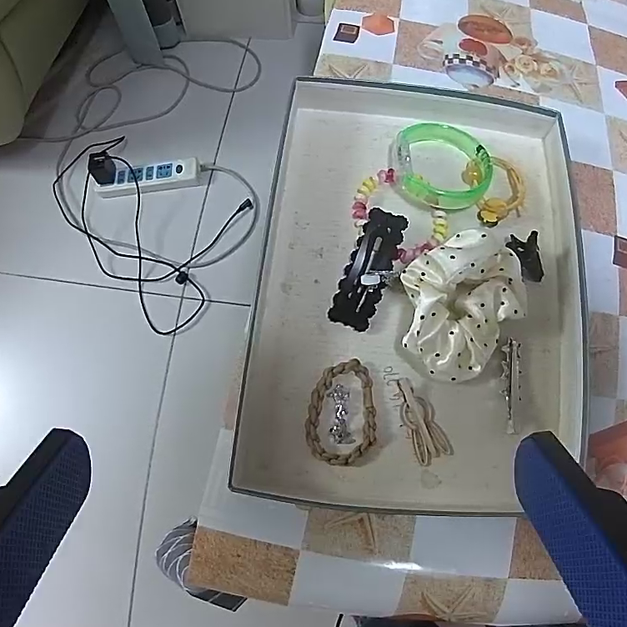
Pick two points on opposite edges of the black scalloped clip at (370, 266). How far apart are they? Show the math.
Actual size ≈ 8.0 cm
Opposite edges: (346, 325), (393, 214)
Size in pixels = √((393 − 346)² + (325 − 214)²) = 121 px
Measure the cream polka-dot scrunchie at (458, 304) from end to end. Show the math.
Actual size ≈ 9.3 cm
Opposite edges: (462, 231), (464, 381)
Size in pixels = √((464 − 462)² + (381 − 231)²) = 150 px
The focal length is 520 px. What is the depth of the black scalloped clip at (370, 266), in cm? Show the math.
Distance from the camera = focal length × actual size ÷ size in pixels = 520 × 8.0 ÷ 121 = 34.4 cm
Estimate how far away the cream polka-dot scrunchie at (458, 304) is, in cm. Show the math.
Distance from the camera = focal length × actual size ÷ size in pixels = 520 × 9.3 ÷ 150 = 32.2 cm
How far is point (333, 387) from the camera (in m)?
0.317
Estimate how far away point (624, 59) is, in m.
0.414
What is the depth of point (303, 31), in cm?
118.6
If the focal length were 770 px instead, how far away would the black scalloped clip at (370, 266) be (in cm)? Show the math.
Distance from the camera = focal length × actual size ÷ size in pixels = 770 × 8.0 ÷ 121 = 50.9 cm
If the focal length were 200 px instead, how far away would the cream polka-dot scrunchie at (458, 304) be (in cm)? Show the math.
Distance from the camera = focal length × actual size ÷ size in pixels = 200 × 9.3 ÷ 150 = 12.4 cm
